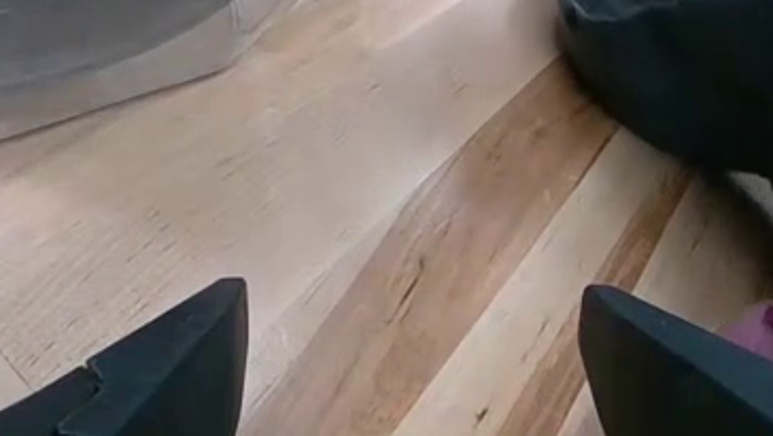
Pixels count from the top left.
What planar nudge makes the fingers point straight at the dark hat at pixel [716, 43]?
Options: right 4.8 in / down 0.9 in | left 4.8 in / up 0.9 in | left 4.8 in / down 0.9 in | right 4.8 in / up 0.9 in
right 4.8 in / up 0.9 in
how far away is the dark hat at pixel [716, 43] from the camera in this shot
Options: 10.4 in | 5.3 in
10.4 in
